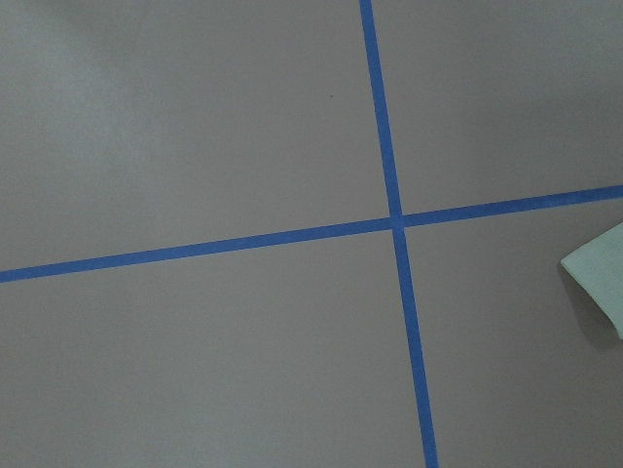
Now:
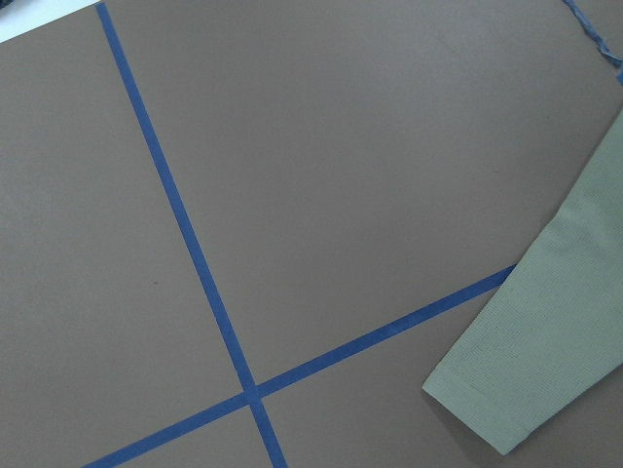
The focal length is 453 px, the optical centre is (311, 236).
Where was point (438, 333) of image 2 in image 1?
[593, 218]
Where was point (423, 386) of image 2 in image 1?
[563, 259]
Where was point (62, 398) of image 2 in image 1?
[226, 177]
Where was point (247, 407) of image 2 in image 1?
[390, 230]
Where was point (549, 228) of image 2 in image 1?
out of view
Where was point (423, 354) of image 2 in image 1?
[572, 232]
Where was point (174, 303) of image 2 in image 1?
[344, 120]
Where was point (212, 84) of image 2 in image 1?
out of view
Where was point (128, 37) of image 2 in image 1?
out of view
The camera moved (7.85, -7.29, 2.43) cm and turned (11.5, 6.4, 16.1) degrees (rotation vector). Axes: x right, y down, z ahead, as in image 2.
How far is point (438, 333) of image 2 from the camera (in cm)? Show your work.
Match in image 1: (593, 218)
Lens distortion: small
Corrected for the turn = (593, 218) rotated by (-11.5, -6.4, -16.1) degrees = (524, 240)
Shift in y = 240 − 333 = -93 px
Pixels from centre = 240 − 236 = 4 px
Depth = (focal length × move down − pixels from centre × move ahead) ÷ shift = (453 × (-7.29) − 4 × 2.43) ÷ (-93) = (-3302.37 − 9.72) ÷ (-93) = -3312.09 ÷ (-93) = 35.6 cm
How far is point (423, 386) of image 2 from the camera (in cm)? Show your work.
Match in image 1: (563, 259)
Lens distortion: small
Corrected for the turn = (563, 259) rotated by (-11.5, -6.4, -16.1) degrees = (513, 285)
Shift in y = 285 − 386 = -101 px
Pixels from centre = 285 − 236 = 49 px
Depth = (focal length × move down − pixels from centre × move ahead) ÷ shift = (453 × (-7.29) − 49 × 2.43) ÷ (-101) = (-3302.37 − 119.07) ÷ (-101) = -3421.44 ÷ (-101) = 33.9 cm
